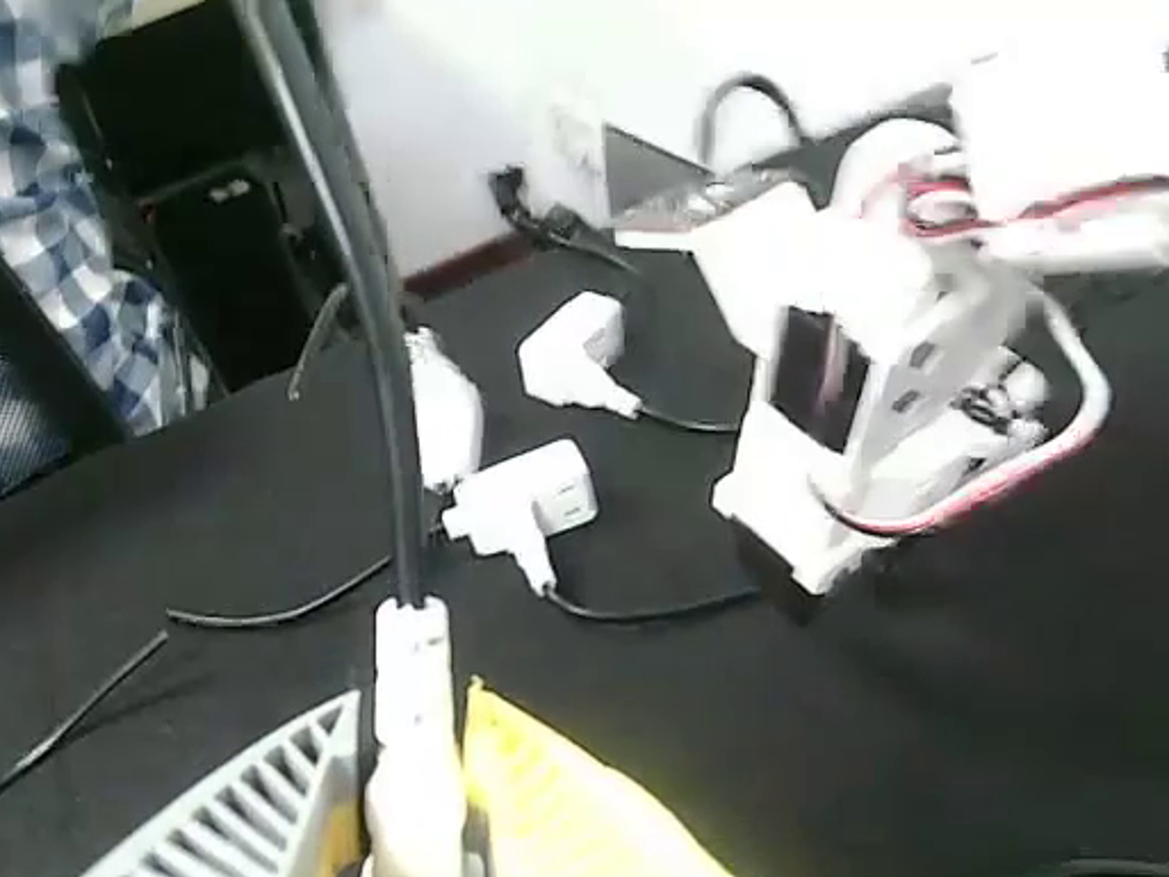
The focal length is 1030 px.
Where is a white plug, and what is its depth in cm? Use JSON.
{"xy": [568, 354], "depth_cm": 44.7}
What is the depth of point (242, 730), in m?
0.38
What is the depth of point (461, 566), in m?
0.41
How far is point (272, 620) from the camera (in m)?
0.41
